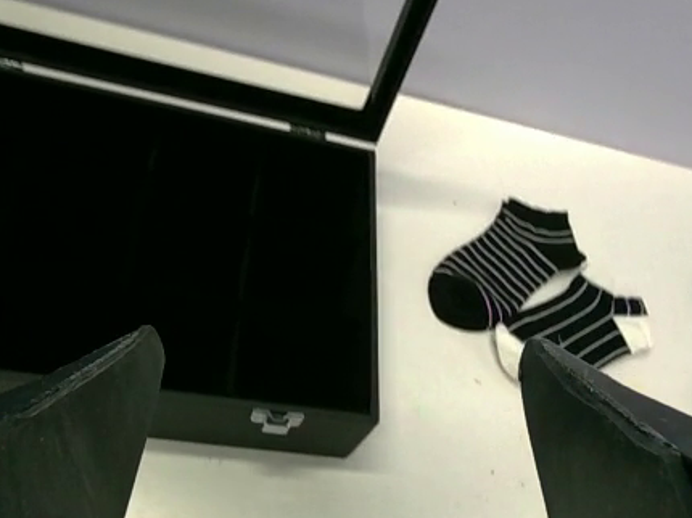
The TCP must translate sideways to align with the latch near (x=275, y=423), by 5.1 centimeters left.
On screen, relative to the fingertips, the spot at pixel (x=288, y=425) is lower.
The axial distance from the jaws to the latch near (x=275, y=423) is 9.6 centimeters.
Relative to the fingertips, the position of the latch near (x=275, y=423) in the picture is lower.
